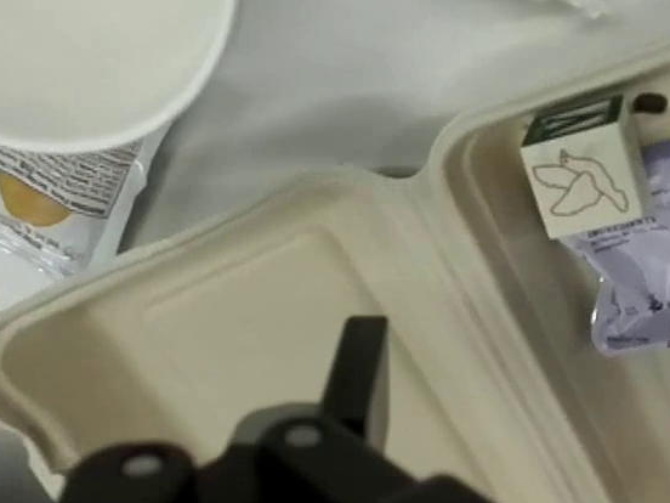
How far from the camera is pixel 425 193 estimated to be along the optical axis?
10.77 inches

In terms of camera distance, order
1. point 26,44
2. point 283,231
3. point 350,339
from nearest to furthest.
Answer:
point 350,339 → point 26,44 → point 283,231

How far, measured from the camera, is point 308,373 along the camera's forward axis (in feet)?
1.108

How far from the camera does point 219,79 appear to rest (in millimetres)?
298

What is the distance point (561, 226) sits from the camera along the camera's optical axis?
259mm

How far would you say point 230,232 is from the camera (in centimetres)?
29.2

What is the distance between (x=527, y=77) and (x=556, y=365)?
0.103 m

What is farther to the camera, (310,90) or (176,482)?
(310,90)

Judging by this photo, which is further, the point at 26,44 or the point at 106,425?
the point at 106,425

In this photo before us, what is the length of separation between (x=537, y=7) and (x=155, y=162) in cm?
14.4

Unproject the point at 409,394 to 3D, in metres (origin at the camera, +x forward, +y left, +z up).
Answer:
(0.345, -0.029, -0.056)

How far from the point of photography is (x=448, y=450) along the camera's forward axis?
0.356 m

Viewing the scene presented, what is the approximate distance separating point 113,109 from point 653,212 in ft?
0.555

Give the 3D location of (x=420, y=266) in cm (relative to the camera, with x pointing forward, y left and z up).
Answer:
(30.0, -2.9, -0.5)

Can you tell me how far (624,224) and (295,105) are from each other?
0.113m

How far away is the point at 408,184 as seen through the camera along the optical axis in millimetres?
277

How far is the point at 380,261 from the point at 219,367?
0.240 ft

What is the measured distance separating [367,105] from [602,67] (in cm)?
7.6

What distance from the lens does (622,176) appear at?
0.245m

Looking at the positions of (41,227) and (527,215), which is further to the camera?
(41,227)

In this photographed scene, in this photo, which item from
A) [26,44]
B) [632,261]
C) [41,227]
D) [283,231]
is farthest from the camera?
[41,227]

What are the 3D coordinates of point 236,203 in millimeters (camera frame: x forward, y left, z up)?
(324, 34, 17)

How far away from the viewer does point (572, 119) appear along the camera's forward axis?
10.26 inches
